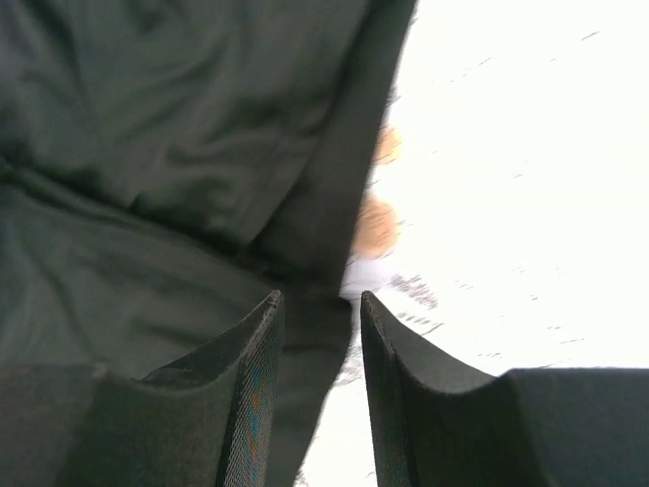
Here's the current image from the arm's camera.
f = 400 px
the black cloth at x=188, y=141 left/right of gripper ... Left
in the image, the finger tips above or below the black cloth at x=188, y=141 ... Below
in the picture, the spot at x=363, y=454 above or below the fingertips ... Below
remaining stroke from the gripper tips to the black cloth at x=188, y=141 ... 9 cm
